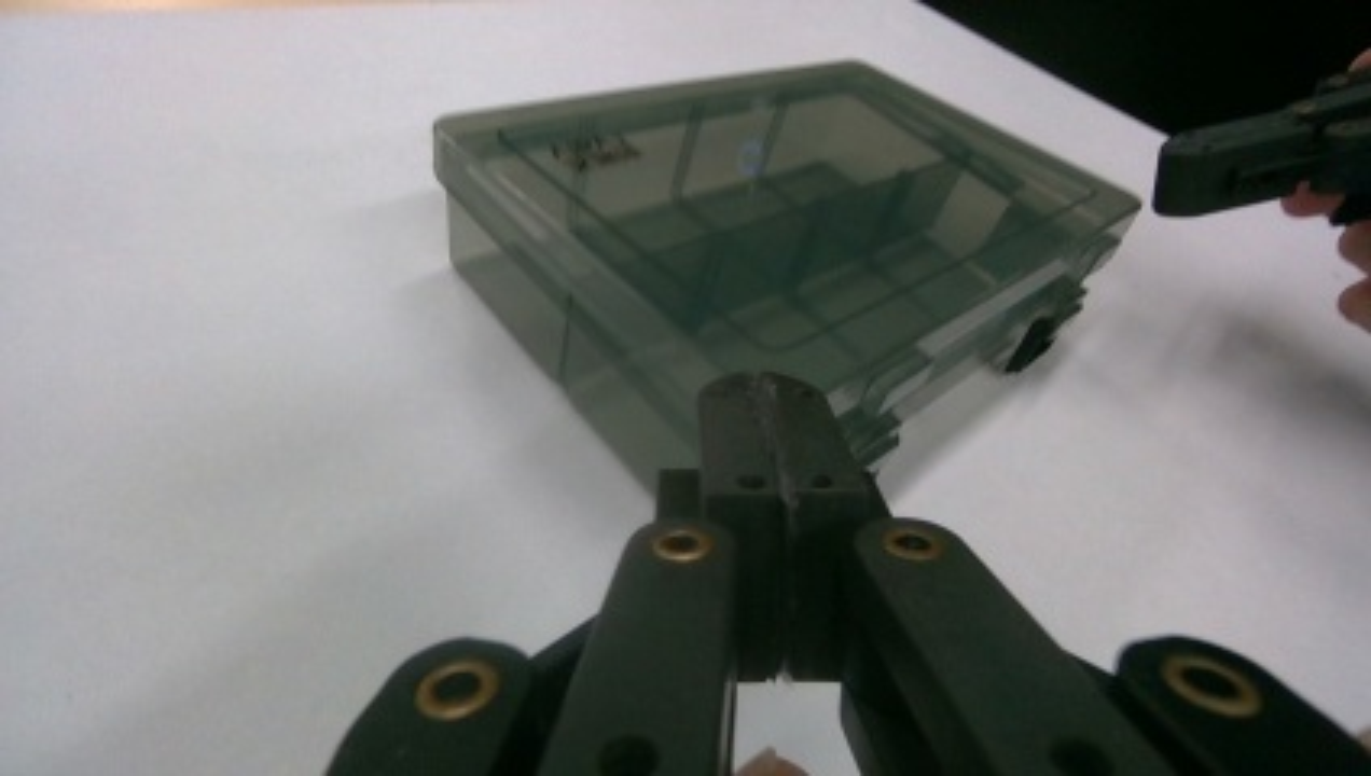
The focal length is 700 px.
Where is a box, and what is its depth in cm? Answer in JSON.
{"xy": [910, 266], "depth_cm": 27.9}
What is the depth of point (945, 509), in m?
0.20
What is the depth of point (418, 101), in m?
0.28
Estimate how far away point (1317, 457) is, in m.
0.27
